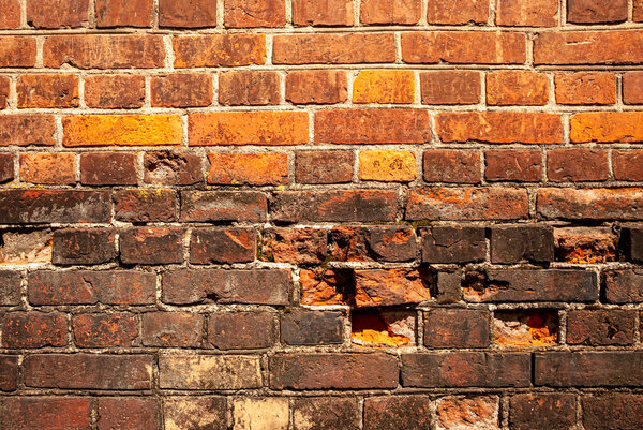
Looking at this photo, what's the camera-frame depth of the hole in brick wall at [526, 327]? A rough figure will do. About 101 centimeters from the camera.
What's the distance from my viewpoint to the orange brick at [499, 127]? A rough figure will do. Looks like 99 centimeters.
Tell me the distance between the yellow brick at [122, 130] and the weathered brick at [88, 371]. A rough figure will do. Roughly 45 centimeters in a straight line.
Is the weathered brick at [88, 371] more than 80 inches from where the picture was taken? No.
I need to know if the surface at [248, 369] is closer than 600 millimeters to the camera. No.
